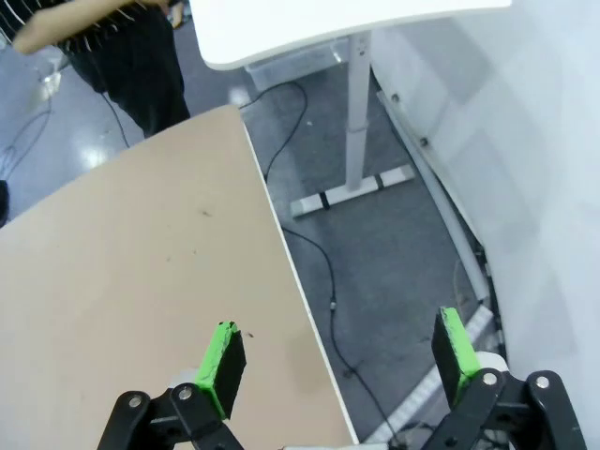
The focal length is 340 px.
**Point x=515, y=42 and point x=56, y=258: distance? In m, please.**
1.006 meters

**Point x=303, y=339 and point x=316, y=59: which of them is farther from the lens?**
point x=316, y=59

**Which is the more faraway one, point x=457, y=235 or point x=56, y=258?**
point x=457, y=235

